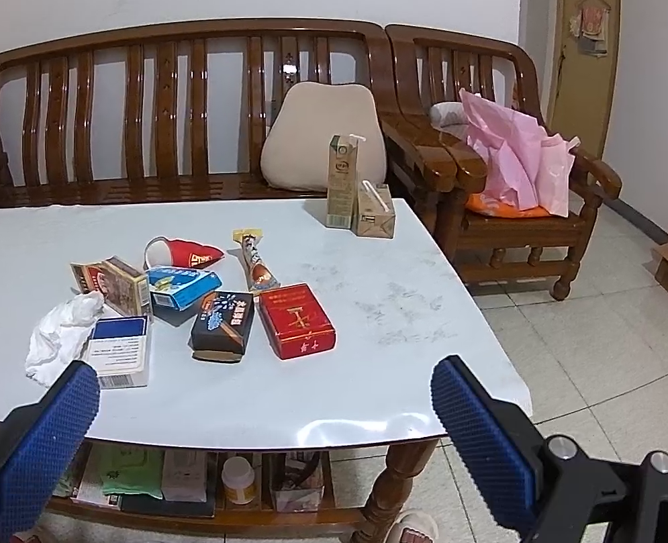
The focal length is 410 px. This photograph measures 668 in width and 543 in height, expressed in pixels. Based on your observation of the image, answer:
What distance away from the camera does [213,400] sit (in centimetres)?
33.7

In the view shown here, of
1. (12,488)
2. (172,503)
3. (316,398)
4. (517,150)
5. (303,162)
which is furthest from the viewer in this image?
(303,162)

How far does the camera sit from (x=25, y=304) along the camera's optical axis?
1.332 ft

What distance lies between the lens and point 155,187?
1.32 meters

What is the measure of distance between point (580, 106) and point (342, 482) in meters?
3.17

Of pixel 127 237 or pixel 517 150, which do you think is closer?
pixel 127 237

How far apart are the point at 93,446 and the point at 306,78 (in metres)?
1.37

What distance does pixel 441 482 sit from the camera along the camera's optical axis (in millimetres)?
807

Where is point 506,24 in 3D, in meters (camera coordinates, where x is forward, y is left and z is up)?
(1.483, -0.815, 1.062)

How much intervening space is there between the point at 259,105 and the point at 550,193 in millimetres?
1062

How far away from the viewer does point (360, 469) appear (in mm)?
829

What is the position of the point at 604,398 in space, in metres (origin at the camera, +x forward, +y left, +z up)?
(1.012, -0.833, -0.386)

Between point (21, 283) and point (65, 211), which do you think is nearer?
point (21, 283)

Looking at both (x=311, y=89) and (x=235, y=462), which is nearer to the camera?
(x=235, y=462)

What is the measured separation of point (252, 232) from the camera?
522mm

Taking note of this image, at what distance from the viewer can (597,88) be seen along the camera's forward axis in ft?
7.89

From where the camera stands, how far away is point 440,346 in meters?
0.42

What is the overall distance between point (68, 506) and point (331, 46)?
1602 millimetres

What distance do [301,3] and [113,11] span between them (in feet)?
2.41

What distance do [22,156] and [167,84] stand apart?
27.26 inches

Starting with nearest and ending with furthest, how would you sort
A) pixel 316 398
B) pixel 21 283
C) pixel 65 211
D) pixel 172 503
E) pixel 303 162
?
pixel 316 398
pixel 21 283
pixel 172 503
pixel 65 211
pixel 303 162

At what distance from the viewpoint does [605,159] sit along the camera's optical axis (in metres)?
2.44

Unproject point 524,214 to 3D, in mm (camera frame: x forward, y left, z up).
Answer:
(1182, -599, 166)
